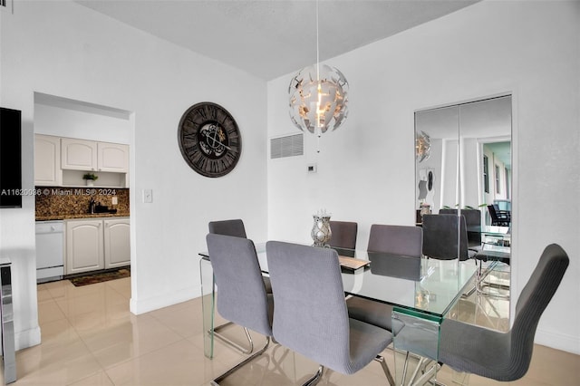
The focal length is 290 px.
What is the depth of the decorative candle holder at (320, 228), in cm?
214.3
